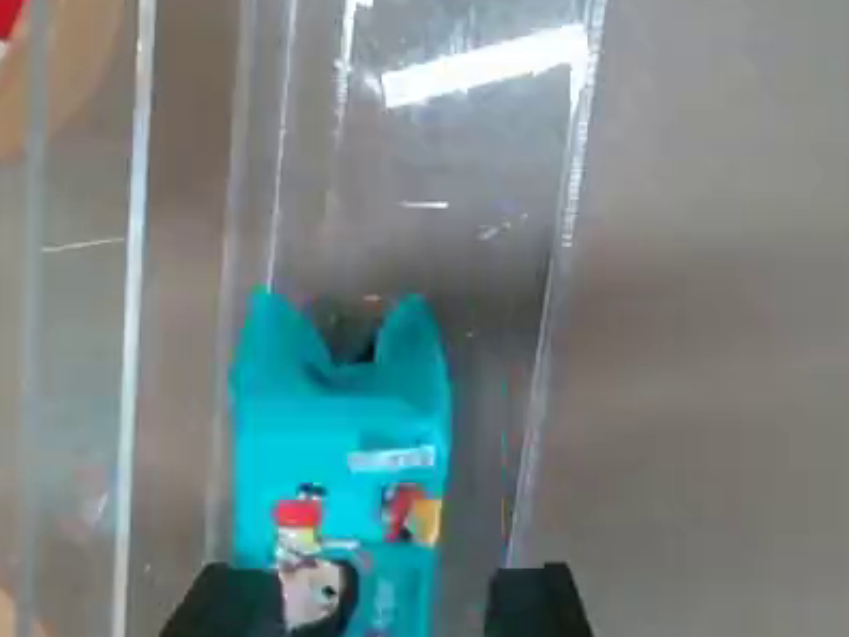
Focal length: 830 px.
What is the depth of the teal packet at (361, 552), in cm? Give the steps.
Actual size ≈ 4.4 cm
Edge pixels: (236, 552), (436, 552)
Size in pixels = 436 - 236 = 200 px
Distance from the camera = focal length × actual size / size in pixels = 830 × 4.4 / 200 = 18.3 cm
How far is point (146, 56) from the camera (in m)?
0.205
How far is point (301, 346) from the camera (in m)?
0.182
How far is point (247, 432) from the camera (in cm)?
17.4
